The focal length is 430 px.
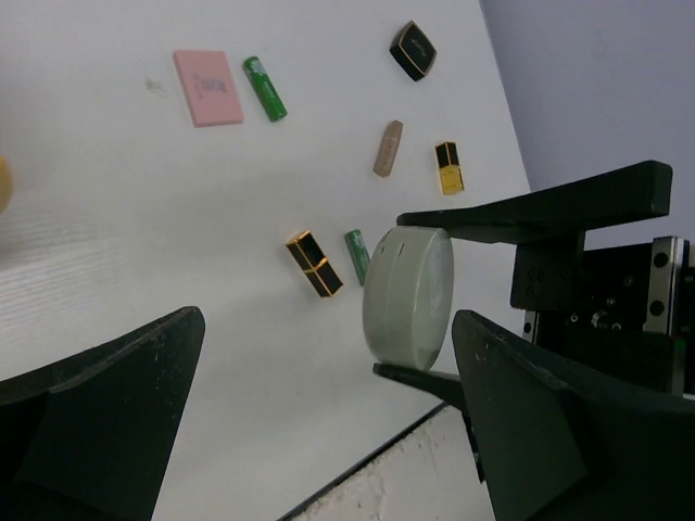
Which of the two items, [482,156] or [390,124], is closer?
[390,124]

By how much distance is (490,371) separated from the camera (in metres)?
0.112

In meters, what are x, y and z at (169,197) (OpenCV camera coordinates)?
(-0.161, -0.065, 0.392)

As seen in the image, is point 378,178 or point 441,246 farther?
point 378,178

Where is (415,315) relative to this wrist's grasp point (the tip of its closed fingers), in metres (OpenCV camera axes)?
(0.038, 0.004, 0.040)

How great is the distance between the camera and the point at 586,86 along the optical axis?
0.718 meters

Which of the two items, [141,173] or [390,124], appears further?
[390,124]

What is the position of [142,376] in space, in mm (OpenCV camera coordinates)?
(-50, 27, 106)

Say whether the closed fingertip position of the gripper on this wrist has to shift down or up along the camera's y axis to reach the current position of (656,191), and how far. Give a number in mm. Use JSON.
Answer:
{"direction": "up", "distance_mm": 46}

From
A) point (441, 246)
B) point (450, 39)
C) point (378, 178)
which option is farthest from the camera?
point (450, 39)

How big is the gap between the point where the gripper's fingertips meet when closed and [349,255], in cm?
35.9

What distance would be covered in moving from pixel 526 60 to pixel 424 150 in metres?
0.354

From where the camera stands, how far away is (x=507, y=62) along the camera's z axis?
806 millimetres

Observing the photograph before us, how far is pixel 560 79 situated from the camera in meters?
0.744

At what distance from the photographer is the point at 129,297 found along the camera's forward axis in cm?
36.2

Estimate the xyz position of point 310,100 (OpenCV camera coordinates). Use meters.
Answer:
(-0.039, -0.197, 0.501)

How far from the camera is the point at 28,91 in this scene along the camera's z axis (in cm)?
33.7

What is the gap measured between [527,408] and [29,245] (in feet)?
1.214

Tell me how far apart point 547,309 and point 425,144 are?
440 millimetres

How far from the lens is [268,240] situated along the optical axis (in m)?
0.447

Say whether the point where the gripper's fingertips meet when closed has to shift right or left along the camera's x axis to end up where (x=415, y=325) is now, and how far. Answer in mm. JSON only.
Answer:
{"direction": "right", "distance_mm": 38}

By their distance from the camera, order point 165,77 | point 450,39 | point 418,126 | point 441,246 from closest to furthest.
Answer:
1. point 441,246
2. point 165,77
3. point 418,126
4. point 450,39

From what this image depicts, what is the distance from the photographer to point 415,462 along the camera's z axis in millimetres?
528

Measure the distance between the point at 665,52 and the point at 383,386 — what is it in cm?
64.8

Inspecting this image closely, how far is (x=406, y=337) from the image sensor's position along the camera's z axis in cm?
19.2

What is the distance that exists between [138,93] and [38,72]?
75mm

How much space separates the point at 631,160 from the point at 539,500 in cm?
78.5
